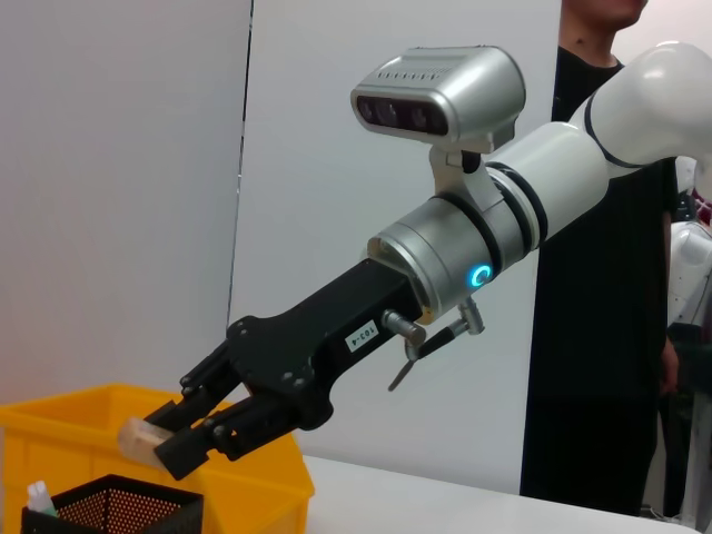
1. how far between point x=122, y=488 and the pen holder seen at x=112, y=505
13 mm
2. is the pen holder seen at x=112, y=505 further away than 800 mm from cam
nope
3. Say which is more distant from the camera: point x=553, y=63 or point x=436, y=307.
point x=553, y=63
4. Which is farther out, the person seen at x=605, y=267 or point x=283, y=135?
the person seen at x=605, y=267
5. What distance separates point x=211, y=101 from the camera?
843 mm
6. Where along the depth axis is point x=183, y=161, counting from the camera?
796 mm
7. Okay, point x=162, y=90 versus point x=122, y=488: which one's closer to the camera?
point x=122, y=488
8. Any idea how far point x=553, y=63 is from the person seen at x=605, y=267?
413 mm
